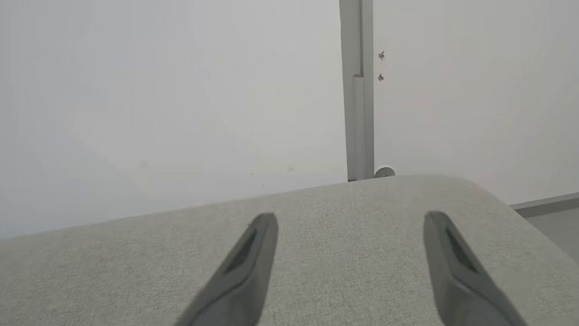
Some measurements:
Query: How far into the scene is pixel (326,253), counting from the camera?
Result: Around 33.6 centimetres.
Query: How far into the scene is the grey post seen at (355,43), counting from the camera?
Result: Around 59.5 centimetres.
Query: How far into the scene is pixel (554,302), counting from the camera?
Result: Around 26.4 centimetres.
